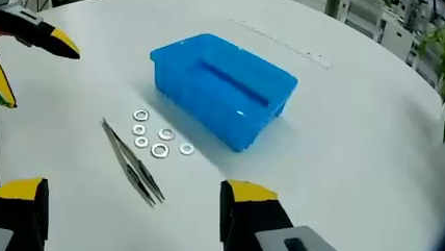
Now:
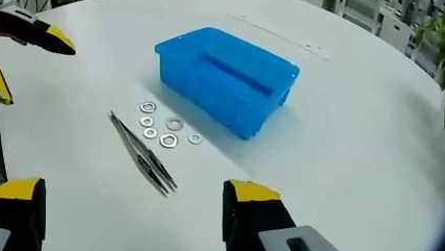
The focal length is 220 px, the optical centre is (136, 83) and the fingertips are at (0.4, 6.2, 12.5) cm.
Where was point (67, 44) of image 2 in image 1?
[71, 47]
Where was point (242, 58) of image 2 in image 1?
[240, 67]
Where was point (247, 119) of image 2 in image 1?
[241, 130]
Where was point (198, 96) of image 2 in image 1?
[192, 105]
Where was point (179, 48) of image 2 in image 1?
[175, 55]
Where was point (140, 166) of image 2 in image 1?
[130, 176]
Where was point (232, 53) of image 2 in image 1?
[230, 61]
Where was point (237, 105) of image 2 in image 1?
[231, 116]
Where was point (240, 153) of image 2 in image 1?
[232, 165]
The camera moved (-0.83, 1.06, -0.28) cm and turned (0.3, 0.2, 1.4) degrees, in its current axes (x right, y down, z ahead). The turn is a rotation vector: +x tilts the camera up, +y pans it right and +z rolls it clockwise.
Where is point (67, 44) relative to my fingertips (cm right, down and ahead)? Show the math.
Match in image 1: (71, 47)
Lens distortion: small
Without the rotation = (71, 47) rotated by (-0.3, -0.2, -1.4) degrees = (69, 50)
Parallax in y = 50 - 44 = 6 px, too small to triangulate
Estimated depth ≈ 26.5 cm
Right of the camera ≈ -8.7 cm
Down from the camera ≈ -5.0 cm
From the fingertips = (right, down, depth) - fingertips = (-8.7, -5.0, 26.5) - (0.4, 6.2, 12.5) = (-9.1, -11.2, 14.0) cm
Would closing now pinch that exact spot? no
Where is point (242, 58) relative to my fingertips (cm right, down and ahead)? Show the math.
Match in image 1: (240, 67)
Lens distortion: too large to triangulate
Estimated depth ≈ 30.0 cm
Right of the camera ≈ 15.9 cm
Down from the camera ≈ -3.7 cm
From the fingertips = (right, down, depth) - fingertips = (15.9, -3.7, 30.0) - (0.4, 6.2, 12.5) = (15.5, -9.9, 17.5) cm
Would closing now pinch that exact spot? no
